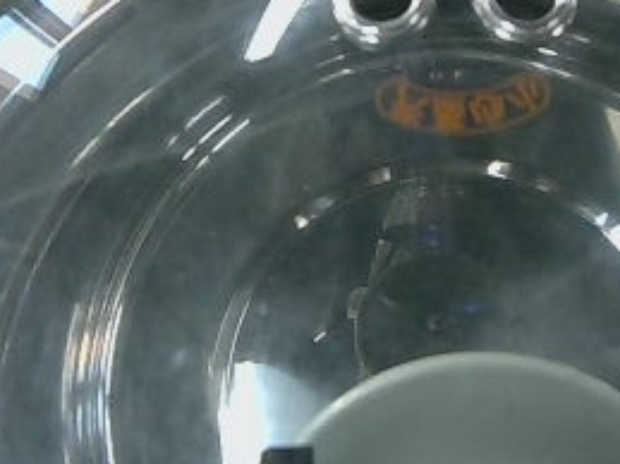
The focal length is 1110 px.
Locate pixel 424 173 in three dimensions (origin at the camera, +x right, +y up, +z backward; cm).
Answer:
(2.4, 1.2, -22.6)

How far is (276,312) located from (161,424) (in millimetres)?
31

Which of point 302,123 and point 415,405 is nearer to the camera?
point 415,405

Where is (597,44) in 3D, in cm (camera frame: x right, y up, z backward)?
(5.5, 3.6, -20.6)

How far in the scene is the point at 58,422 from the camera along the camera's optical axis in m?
0.226

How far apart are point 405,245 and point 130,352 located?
0.059 metres

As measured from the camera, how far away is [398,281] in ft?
0.748

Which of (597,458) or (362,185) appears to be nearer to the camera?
(597,458)

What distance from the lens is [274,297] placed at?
0.231 metres

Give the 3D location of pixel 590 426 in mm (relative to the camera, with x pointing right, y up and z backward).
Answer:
(38, -27, -154)

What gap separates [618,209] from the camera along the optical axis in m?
0.224

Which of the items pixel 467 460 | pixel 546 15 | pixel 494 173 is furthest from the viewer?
pixel 494 173

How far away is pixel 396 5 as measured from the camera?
0.206 m

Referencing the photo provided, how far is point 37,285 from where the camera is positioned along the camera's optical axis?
220mm

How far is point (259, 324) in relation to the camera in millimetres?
231

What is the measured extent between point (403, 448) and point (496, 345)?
0.074m

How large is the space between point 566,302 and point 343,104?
0.199 ft

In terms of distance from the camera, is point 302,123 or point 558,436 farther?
point 302,123

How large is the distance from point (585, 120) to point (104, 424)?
0.113m

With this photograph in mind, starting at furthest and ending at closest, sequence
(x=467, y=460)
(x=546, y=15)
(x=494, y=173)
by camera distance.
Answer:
(x=494, y=173), (x=546, y=15), (x=467, y=460)

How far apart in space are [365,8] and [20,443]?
0.106 meters

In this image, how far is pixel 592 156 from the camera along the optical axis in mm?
220

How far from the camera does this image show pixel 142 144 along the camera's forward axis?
218 millimetres
